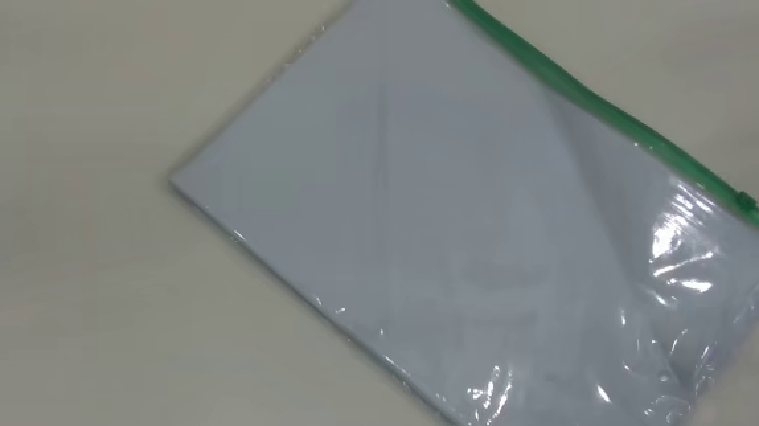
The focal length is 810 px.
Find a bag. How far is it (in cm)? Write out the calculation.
Pixel: (468, 222)
Edge pixels: (299, 52), (698, 395)
Apparent size = √((698 − 299)² + (395 − 52)²) = 526 px
True size ≈ 30.6 cm
Depth = focal length × true size ÷ apparent size = 810 × 30.6 ÷ 526 = 47.1 cm
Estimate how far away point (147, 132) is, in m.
0.458
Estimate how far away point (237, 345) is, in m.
0.435
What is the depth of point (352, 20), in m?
0.502
